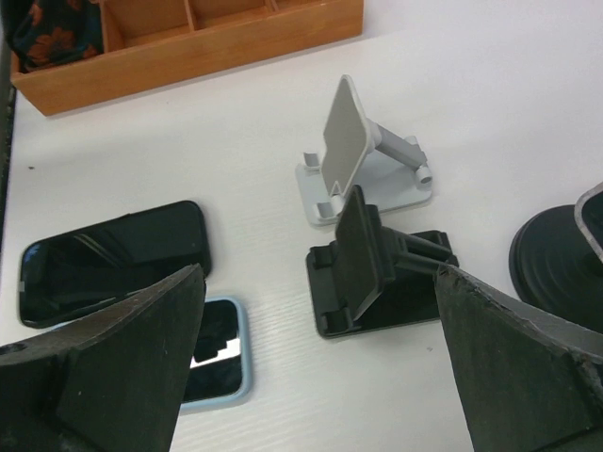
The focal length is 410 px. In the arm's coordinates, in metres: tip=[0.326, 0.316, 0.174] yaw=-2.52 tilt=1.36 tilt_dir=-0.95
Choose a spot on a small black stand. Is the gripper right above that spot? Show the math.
Small black stand: pixel (374, 268)
Going straight down, the gripper lands at: (325, 353)
Offset right in the picture ≈ 0.028 m
Offset up in the picture ≈ 0.027 m
Picture right, in the arm's axes = (cos(yaw), sin(yaw)) = (cos(-2.52), sin(-2.52)) = (-0.813, -0.582)
Picture up, in the arm's axes = (-sin(yaw), cos(yaw)) = (0.582, -0.813)
Move = offset right · picture right + offset up · picture up = 0.028 · (-0.813, -0.582) + 0.027 · (0.582, -0.813) = (-0.007, -0.038) m
New position = tip + move = (0.326, 0.316) + (-0.007, -0.038) = (0.319, 0.278) m
Distance to move = √((-0.007)² + (-0.038)²) = 0.039 m
Lined up (within 0.02 m)? 0.039 ≥ 0.02, so no
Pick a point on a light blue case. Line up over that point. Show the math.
Light blue case: pixel (230, 400)
Going straight down, the gripper lands at: (325, 353)
Offset right in the picture ≈ -0.065 m
Offset up in the picture ≈ -0.033 m
Picture right, in the arm's axes = (cos(yaw), sin(yaw)) = (cos(-2.52), sin(-2.52)) = (-0.813, -0.582)
Picture up, in the arm's axes = (-sin(yaw), cos(yaw)) = (0.582, -0.813)
Move = offset right · picture right + offset up · picture up = -0.065 · (-0.813, -0.582) + (-0.033) · (0.582, -0.813) = (0.034, 0.065) m
New position = tip + move = (0.326, 0.316) + (0.034, 0.065) = (0.360, 0.381) m
Distance to move = √(0.034² + 0.065²) = 0.073 m
Lined up before the move (within 0.02 m)? 0.073 ≥ 0.02, so no
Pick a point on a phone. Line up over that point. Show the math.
Phone: pixel (219, 379)
Going straight down, the gripper lands at: (325, 353)
Offset right in the picture ≈ -0.074 m
Offset up in the picture ≈ -0.019 m
Picture right, in the arm's axes = (cos(yaw), sin(yaw)) = (cos(-2.52), sin(-2.52)) = (-0.813, -0.582)
Picture up, in the arm's axes = (-sin(yaw), cos(yaw)) = (0.582, -0.813)
Move = offset right · picture right + offset up · picture up = -0.074 · (-0.813, -0.582) + (-0.019) · (0.582, -0.813) = (0.049, 0.059) m
New position = tip + move = (0.326, 0.316) + (0.049, 0.059) = (0.375, 0.375) m
Distance to move = √(0.049² + 0.059²) = 0.077 m
Lined up before the move (within 0.02 m)? 0.077 ≥ 0.02, so no
